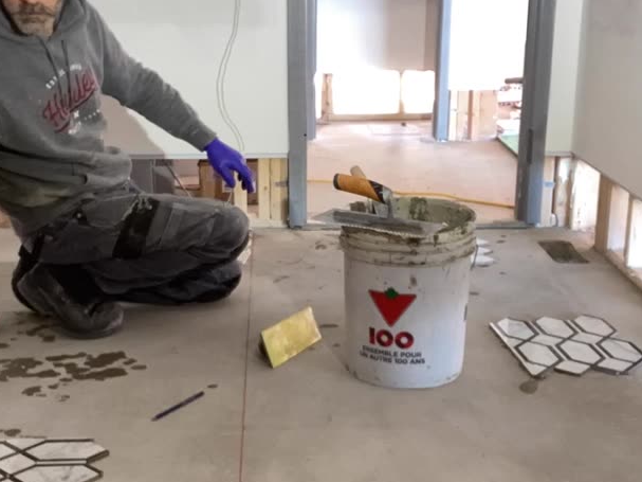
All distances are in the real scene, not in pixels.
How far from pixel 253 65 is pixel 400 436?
1822 millimetres

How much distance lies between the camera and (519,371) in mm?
2537

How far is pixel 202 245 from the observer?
2870mm

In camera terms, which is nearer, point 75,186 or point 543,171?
point 75,186

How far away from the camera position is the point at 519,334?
2753mm

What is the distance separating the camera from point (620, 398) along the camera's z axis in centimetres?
239

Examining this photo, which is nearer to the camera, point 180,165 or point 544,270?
point 544,270

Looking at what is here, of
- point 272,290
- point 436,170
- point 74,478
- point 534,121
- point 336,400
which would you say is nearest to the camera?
point 74,478

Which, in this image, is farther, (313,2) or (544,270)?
(313,2)

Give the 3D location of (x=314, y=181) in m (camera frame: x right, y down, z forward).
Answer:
(-0.03, -0.26, 4.50)

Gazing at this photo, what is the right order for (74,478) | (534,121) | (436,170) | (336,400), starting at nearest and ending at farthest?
(74,478) → (336,400) → (534,121) → (436,170)

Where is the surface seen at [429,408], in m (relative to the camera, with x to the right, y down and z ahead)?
(0.25, 0.38, 2.33)

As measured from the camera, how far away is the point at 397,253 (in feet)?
7.43

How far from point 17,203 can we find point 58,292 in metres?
0.27

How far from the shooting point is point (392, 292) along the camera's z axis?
2309 millimetres

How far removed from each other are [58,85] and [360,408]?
111 centimetres

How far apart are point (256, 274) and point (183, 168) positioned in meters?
1.13

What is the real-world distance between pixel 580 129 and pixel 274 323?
1485mm

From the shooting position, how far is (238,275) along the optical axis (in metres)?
3.06

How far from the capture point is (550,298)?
306 centimetres

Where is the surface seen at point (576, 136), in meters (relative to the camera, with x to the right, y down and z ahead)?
(0.93, -0.38, 3.71)

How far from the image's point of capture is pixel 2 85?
7.93 ft

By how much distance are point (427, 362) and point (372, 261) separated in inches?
11.7
